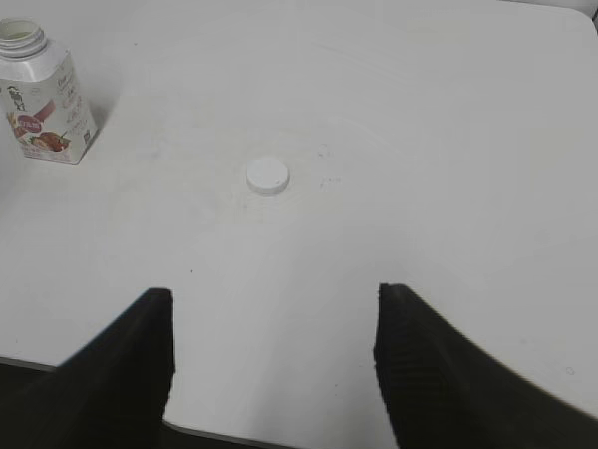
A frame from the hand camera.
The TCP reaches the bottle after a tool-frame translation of 6.5 inches left, 0.8 inches up and 10.3 inches forward.
